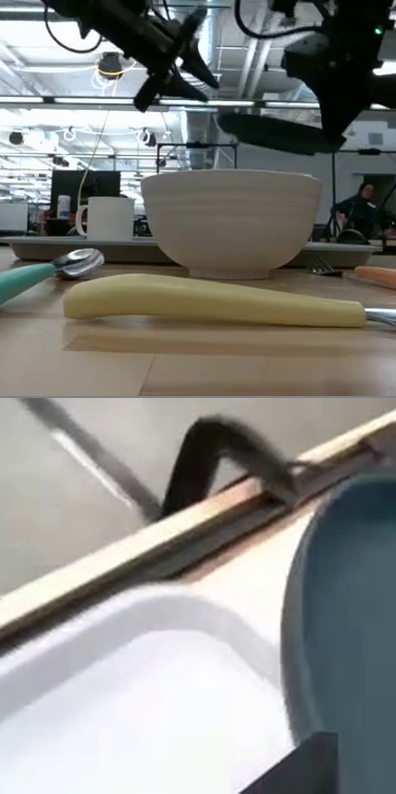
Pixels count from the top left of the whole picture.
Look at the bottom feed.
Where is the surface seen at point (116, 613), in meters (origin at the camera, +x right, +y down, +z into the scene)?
(-0.044, 0.011, 0.406)

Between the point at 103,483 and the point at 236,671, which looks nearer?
the point at 236,671

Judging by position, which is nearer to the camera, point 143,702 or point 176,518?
point 143,702

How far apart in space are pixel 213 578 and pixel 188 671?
0.083 meters

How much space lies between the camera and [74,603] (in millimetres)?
419

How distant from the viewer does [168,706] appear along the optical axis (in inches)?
15.61

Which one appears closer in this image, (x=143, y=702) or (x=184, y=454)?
(x=143, y=702)

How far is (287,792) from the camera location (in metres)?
0.079

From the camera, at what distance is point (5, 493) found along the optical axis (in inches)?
63.06

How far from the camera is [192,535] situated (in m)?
0.475

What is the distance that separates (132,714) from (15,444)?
1433 millimetres

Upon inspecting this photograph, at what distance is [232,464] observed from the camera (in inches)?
21.21

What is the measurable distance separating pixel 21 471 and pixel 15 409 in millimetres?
218

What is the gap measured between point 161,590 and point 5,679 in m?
0.102

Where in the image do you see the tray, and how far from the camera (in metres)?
(15, 763), 0.358 metres

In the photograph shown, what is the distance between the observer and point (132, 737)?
380 mm

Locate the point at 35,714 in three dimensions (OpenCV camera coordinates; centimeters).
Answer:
(-8.2, 6.3, 37.8)

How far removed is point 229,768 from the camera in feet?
1.243
